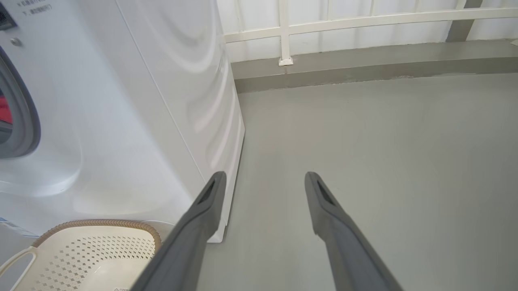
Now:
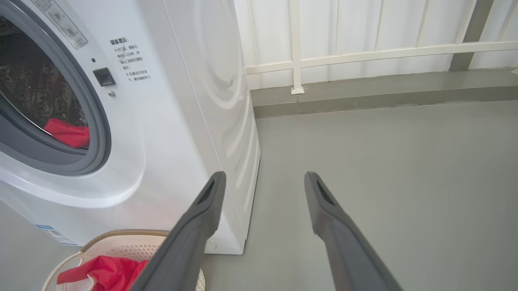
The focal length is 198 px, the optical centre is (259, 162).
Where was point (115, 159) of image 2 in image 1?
[49, 138]
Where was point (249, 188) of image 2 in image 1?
[230, 169]
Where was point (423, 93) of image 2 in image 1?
[419, 65]
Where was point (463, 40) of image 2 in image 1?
[465, 6]
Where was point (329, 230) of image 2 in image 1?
on the gripper
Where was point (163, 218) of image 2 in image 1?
[123, 205]
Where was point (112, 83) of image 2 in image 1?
[12, 25]
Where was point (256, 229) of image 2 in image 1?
[238, 213]
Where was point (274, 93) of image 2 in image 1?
[260, 65]
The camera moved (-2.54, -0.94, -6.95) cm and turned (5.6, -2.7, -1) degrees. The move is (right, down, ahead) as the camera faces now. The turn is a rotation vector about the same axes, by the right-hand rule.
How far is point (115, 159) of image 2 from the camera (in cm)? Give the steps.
Same point in image 1: (49, 138)
Lens distortion: too large to triangulate
Depth by eye ≈ 35.3 cm
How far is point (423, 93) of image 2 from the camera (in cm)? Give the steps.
Same point in image 1: (419, 65)
Lens distortion: too large to triangulate
Depth by eye ≈ 96.3 cm
